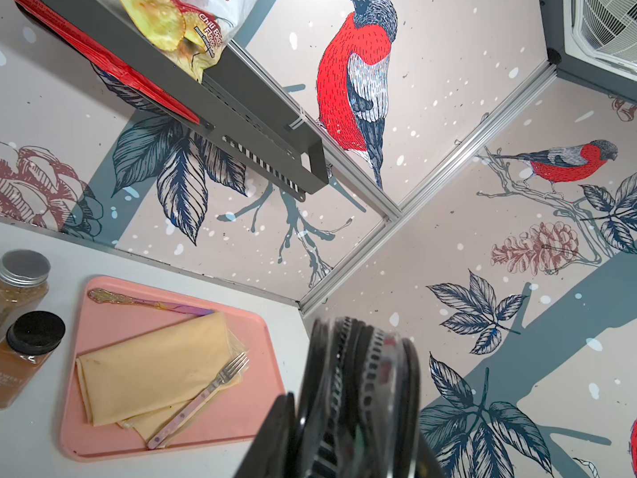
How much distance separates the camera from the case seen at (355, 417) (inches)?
2.7 inches

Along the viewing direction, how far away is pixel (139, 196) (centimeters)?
59.5 centimeters

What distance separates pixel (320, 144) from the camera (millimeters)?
587 millimeters

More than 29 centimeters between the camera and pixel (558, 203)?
yes

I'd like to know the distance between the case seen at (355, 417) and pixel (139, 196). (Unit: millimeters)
641 millimeters

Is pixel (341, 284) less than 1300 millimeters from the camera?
yes

